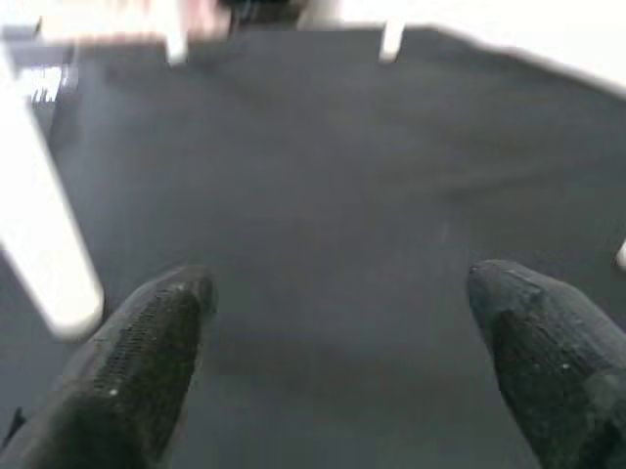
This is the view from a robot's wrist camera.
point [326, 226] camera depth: 36.6 centimeters
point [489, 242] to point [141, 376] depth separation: 29.6 centimeters
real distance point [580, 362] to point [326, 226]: 30.6 centimeters
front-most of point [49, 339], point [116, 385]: point [116, 385]
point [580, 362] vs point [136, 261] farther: point [136, 261]
